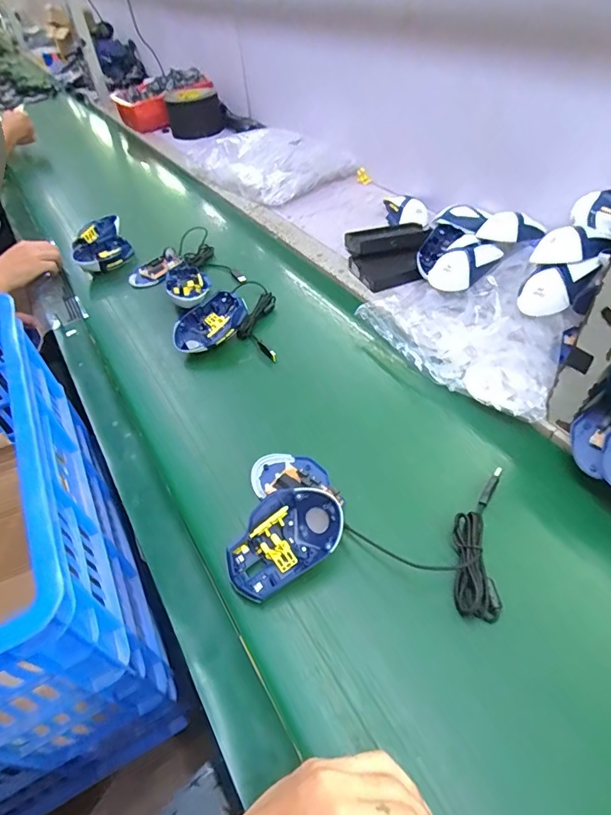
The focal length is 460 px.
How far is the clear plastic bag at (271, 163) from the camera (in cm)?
111.2
